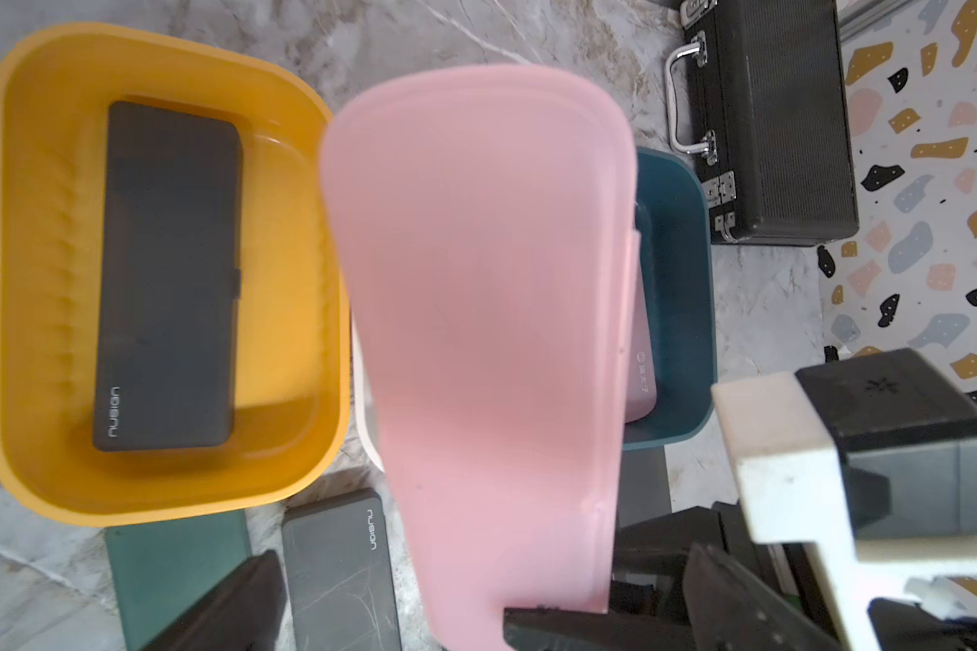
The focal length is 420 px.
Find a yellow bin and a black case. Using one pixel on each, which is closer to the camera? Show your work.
Yellow bin: at (79, 66), depth ≈ 22.4 cm
Black case: at (171, 214), depth ≈ 25.1 cm
Comparison: 22.4 < 25.1
Closer to the camera: yellow bin
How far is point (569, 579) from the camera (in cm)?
13.9
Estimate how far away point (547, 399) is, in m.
0.111
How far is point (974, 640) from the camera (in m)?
0.129
